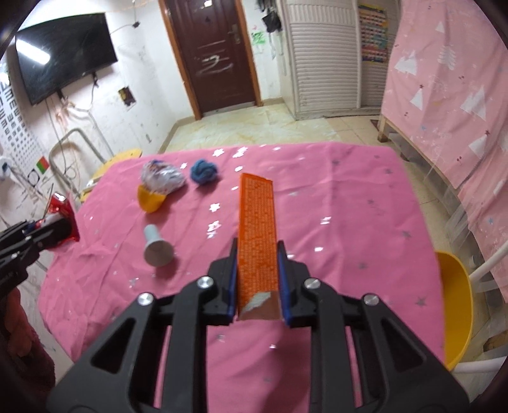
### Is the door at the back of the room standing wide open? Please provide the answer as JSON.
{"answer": "no"}

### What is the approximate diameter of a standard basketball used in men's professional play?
A standard men's basketball is approximately 24 centimetres in diameter.

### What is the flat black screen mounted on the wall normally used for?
It is normally used for watching television programmes and other video content.

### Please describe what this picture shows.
The picture shows a black two-fingered gripper holding a flat orange object above a table with a pink star-patterned cloth, on which a few small items rest, in a room with a wall-mounted screen and a brown door.

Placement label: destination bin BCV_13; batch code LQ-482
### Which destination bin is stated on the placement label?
The stated destination bin is BCV_13.

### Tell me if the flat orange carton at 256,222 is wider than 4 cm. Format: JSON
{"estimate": false}

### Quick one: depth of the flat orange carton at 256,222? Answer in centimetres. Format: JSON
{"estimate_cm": 11.2}

